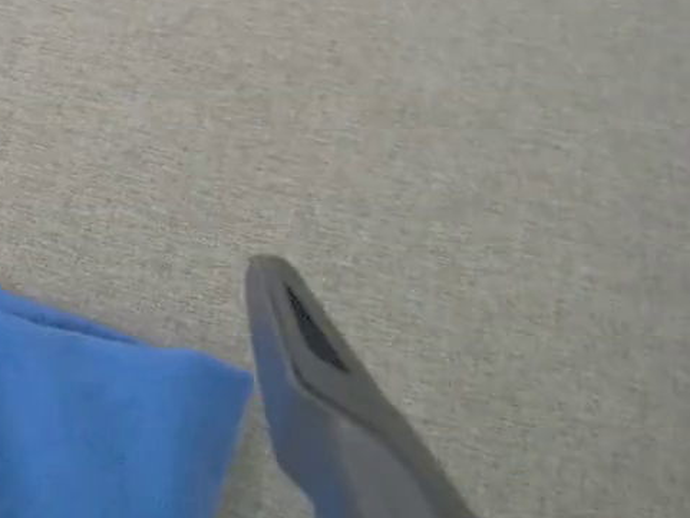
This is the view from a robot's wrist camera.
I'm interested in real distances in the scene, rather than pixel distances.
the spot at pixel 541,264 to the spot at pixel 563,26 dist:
9.8 centimetres
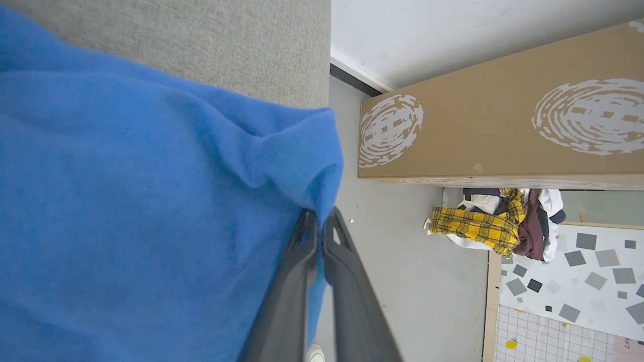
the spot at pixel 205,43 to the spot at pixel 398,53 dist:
57.2 centimetres
